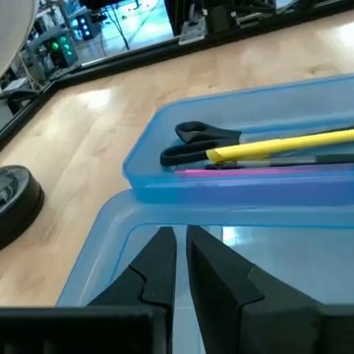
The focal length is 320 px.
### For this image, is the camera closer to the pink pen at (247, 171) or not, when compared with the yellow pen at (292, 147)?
Yes

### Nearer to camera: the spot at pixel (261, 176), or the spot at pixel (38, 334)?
The spot at pixel (38, 334) is closer.

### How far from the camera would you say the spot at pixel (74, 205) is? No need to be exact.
33 cm or so.

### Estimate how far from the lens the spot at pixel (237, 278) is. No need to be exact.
7 cm.

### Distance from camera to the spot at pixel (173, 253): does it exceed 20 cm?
No

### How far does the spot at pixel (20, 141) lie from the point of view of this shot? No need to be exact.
52 cm.

